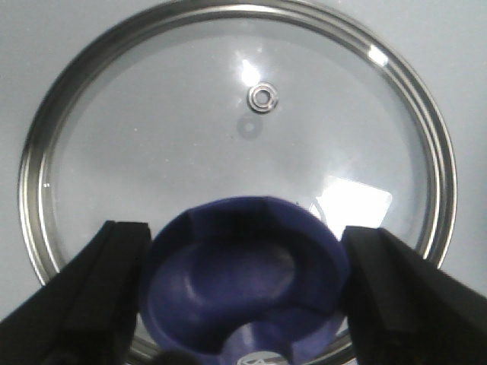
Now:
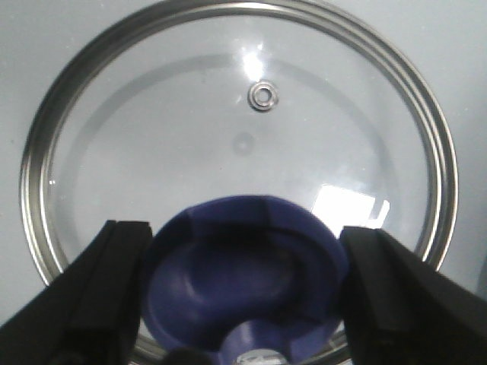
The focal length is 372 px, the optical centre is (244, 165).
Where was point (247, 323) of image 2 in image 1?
moved
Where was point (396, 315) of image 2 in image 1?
on the gripper
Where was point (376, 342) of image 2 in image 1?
on the gripper
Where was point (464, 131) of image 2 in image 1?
out of view
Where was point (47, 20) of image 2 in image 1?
out of view
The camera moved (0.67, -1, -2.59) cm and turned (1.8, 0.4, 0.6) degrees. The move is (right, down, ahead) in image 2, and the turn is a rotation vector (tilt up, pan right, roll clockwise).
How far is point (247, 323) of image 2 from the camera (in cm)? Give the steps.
In image 1: it moved, so can't triangulate
Depth ≈ 8.9 cm
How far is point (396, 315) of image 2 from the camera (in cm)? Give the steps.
In image 1: it moves with the camera, so can't triangulate
Depth ≈ 7.8 cm
